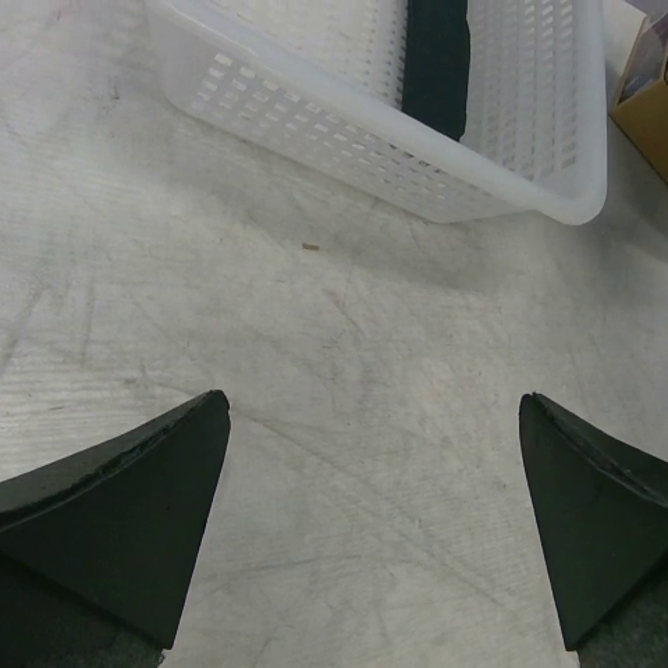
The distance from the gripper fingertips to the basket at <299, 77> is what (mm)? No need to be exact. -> About 141 millimetres
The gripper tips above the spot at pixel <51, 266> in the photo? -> No
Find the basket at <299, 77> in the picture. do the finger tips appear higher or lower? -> Lower
